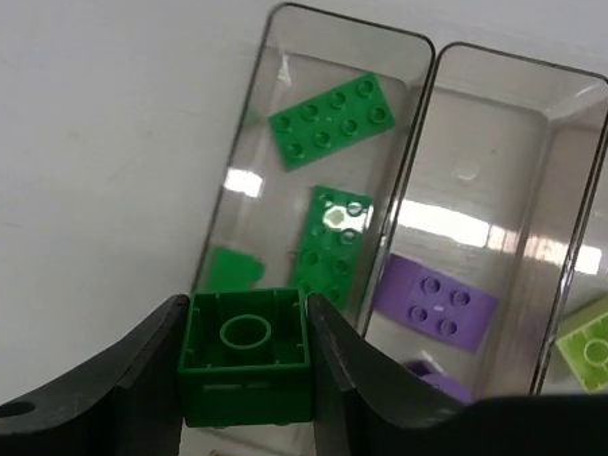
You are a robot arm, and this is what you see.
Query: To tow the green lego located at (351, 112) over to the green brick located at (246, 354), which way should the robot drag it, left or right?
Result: left
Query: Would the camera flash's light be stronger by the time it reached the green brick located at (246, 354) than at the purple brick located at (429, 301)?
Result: yes
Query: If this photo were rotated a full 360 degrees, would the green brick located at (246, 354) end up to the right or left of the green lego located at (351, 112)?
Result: left
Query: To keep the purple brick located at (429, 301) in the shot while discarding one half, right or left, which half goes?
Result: left
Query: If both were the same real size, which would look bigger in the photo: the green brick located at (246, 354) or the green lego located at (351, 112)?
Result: the green brick
